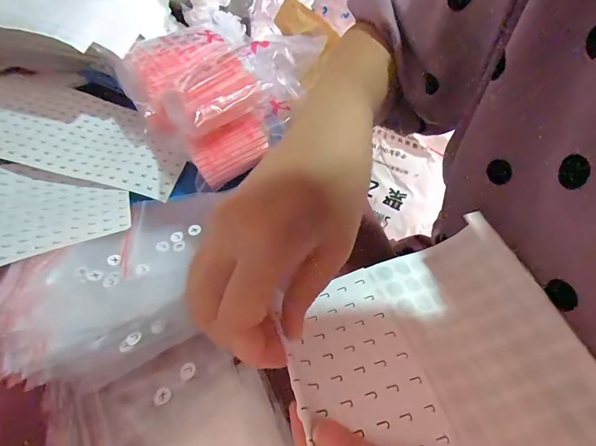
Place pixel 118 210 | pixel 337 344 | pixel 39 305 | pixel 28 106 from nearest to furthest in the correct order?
pixel 337 344
pixel 39 305
pixel 118 210
pixel 28 106

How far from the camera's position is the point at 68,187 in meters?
0.290

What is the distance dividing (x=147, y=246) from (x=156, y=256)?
1.2 centimetres

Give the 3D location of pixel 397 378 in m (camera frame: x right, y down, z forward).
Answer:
(0.047, 0.074, 0.148)

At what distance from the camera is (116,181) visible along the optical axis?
29.2cm

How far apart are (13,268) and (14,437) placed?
0.366 ft

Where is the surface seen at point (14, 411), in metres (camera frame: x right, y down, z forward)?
(-0.160, 0.107, 0.177)

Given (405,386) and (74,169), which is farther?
(74,169)

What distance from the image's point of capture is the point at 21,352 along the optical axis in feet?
0.633

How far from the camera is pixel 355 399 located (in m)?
0.142

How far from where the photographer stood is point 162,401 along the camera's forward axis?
188mm

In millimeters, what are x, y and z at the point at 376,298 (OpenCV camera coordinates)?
(45, 44, 182)

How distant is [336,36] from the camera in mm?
1102

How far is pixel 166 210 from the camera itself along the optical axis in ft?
0.897

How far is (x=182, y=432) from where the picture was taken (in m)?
0.178

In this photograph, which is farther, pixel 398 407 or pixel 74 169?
pixel 74 169

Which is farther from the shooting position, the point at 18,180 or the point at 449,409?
the point at 18,180

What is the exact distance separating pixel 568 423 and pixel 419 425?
0.231ft

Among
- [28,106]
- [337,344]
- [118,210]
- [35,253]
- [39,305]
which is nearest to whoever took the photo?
[337,344]

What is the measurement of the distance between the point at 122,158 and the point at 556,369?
0.365 meters

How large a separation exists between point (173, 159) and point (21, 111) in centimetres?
17.2

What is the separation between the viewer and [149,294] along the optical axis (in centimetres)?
22.1

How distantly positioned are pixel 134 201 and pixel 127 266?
2.91 inches
